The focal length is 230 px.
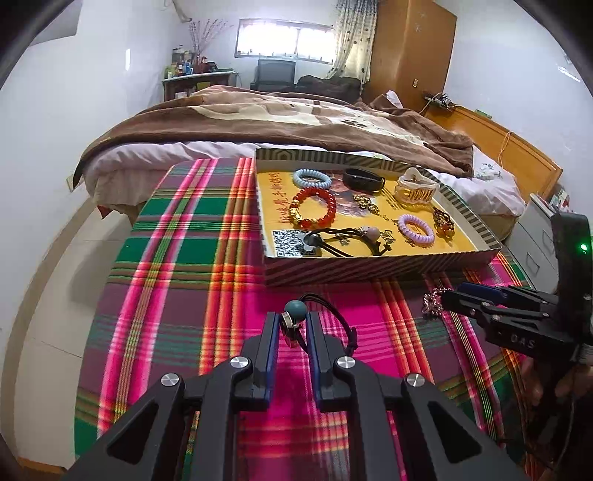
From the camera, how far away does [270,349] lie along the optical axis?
0.085m

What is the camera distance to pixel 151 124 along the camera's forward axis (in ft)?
1.636

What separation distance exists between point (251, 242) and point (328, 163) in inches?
8.27

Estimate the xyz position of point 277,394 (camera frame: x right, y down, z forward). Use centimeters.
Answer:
(-1.1, 8.4, 12.4)

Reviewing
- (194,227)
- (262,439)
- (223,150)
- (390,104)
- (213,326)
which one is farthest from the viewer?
(390,104)

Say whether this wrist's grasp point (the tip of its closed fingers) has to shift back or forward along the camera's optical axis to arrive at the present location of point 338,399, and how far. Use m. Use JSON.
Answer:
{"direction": "back", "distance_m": 0.069}

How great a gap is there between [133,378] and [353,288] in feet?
0.616

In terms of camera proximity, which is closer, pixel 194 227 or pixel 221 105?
pixel 194 227

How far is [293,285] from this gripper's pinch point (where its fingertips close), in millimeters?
56

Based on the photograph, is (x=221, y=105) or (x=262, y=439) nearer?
(x=262, y=439)

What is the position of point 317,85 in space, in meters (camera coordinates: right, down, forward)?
(0.236, -1.760, 1.803)

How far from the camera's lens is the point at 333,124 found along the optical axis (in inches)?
30.36

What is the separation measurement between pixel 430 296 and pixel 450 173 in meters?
0.804

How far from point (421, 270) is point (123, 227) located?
1268 mm

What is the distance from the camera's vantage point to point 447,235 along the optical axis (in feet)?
0.864

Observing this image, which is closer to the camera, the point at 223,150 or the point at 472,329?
the point at 472,329

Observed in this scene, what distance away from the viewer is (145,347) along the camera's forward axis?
129 mm

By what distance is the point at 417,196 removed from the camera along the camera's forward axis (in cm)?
30.4

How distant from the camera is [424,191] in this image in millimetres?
299

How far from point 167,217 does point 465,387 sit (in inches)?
13.48

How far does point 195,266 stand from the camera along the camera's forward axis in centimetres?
18.7

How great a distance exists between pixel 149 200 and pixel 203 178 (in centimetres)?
8.6

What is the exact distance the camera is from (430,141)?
1028 millimetres

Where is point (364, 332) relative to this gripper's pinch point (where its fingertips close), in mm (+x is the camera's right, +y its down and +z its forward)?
(54, 22, 32)

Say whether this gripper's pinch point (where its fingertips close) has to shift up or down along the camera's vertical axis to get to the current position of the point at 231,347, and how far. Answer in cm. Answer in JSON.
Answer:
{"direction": "down", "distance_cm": 2.5}

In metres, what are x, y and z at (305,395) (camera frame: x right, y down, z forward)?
(0.007, 0.086, 0.125)

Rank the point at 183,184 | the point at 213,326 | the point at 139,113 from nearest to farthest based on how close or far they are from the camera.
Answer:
the point at 213,326, the point at 183,184, the point at 139,113
